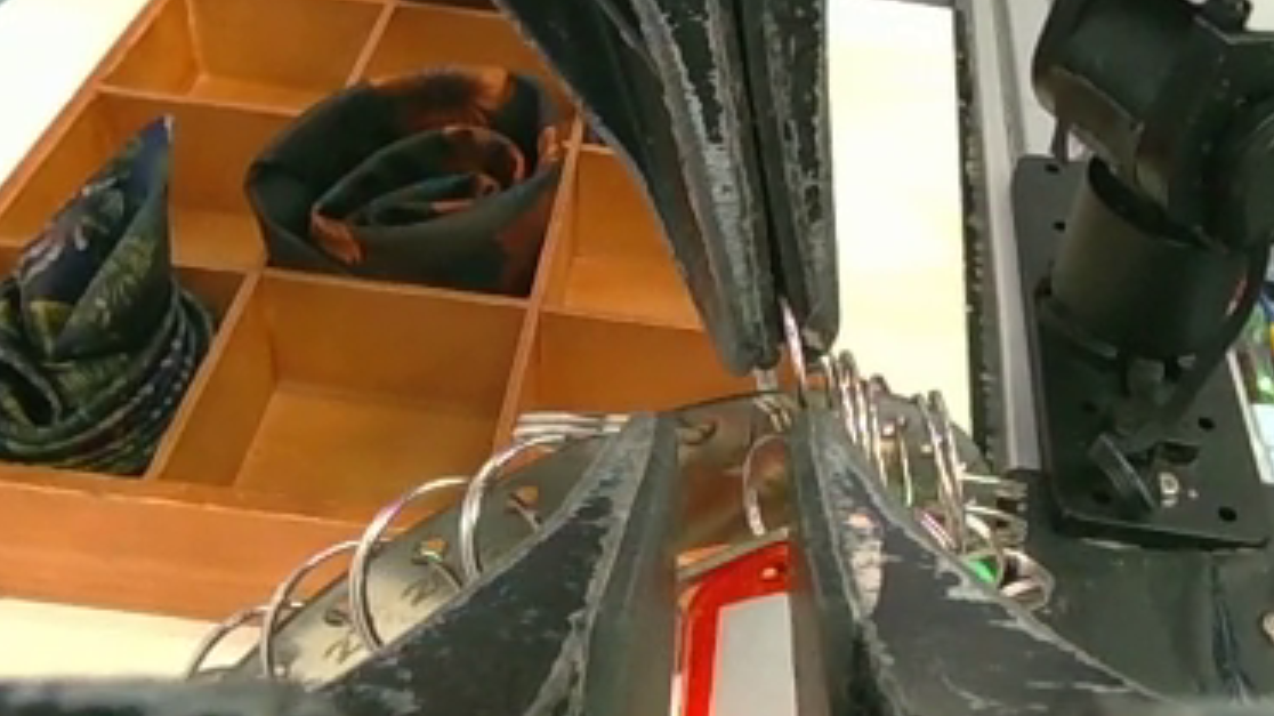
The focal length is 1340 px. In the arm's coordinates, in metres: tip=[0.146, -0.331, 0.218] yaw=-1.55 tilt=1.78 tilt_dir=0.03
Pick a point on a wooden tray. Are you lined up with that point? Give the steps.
Wooden tray: pixel (337, 395)
Spot straight below the gripper: below the picture
Offset right in the picture ~ -0.110 m
Offset up in the picture ~ 0.200 m
Picture right, in the arm's axes = (cos(yaw), sin(yaw)) = (cos(-1.55), sin(-1.55)) = (0.021, -1.000)
Picture up, in the arm's axes = (-sin(yaw), cos(yaw)) = (1.000, 0.021)
Move = offset right * picture right + offset up * picture up = -0.110 * (0.021, -1.000) + 0.200 * (1.000, 0.021) = (0.198, 0.114) m
New position = tip + move = (0.146, -0.331) + (0.198, 0.114) = (0.344, -0.217) m
Distance to move = sqrt(0.198**2 + 0.114**2) = 0.228 m
Lined up (within 0.02 m)? 0.228 >= 0.02, so no
